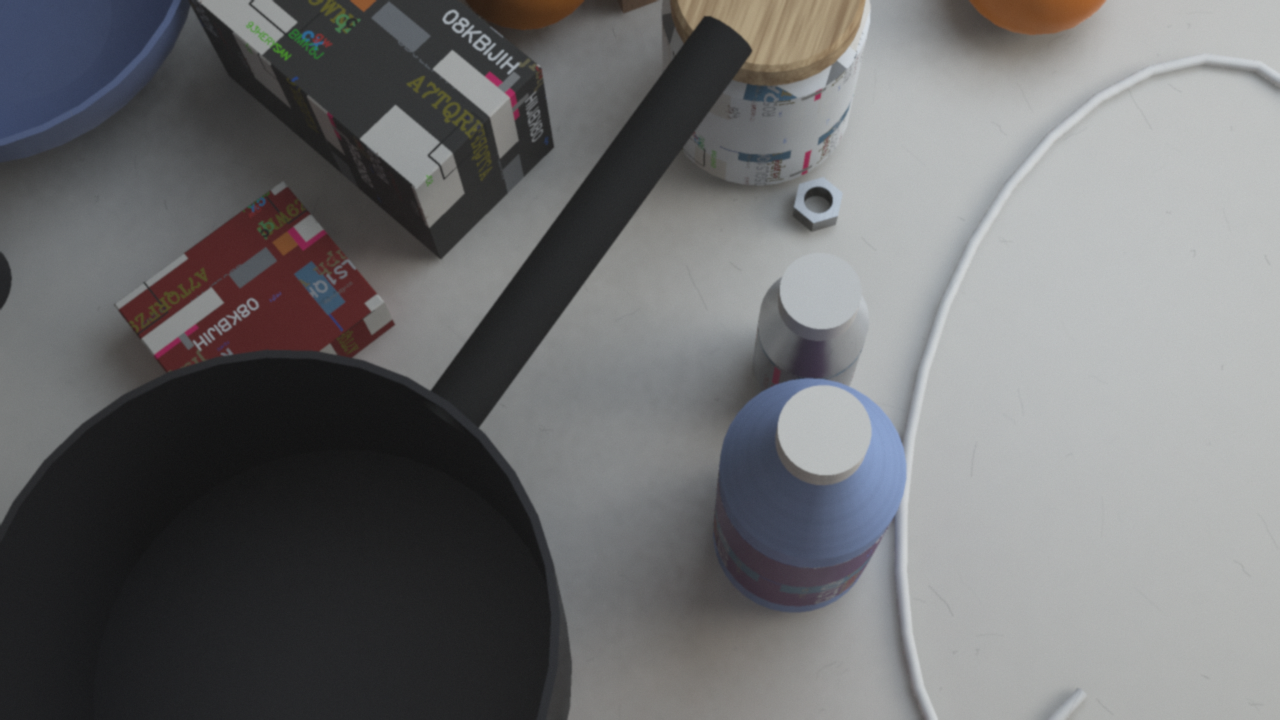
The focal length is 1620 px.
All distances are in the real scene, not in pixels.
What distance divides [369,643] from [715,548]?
14.4cm

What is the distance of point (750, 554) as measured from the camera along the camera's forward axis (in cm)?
58.4

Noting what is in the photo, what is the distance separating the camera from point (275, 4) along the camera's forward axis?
2.183 ft

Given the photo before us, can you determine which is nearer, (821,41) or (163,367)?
(821,41)

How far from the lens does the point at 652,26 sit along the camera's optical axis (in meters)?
0.743

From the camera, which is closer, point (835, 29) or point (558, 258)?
point (558, 258)

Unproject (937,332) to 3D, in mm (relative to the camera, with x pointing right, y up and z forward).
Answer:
(126, 12, 687)

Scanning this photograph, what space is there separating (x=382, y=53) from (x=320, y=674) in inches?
9.87

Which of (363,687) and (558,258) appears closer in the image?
(558,258)

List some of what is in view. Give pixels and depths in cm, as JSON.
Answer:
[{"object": "bottle", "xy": [805, 493], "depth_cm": 53.6}, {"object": "box", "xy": [257, 291], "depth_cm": 67.4}]

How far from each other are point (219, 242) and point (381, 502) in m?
0.129

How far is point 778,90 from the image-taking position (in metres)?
0.634

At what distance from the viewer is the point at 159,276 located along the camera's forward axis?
677 millimetres

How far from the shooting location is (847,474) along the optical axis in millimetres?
523

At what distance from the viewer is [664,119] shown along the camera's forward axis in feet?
1.884

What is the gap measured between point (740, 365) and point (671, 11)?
0.151 metres

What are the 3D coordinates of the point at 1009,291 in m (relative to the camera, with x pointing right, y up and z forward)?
(0.159, 0.029, 0.698)

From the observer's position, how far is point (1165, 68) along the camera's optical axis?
0.725 m
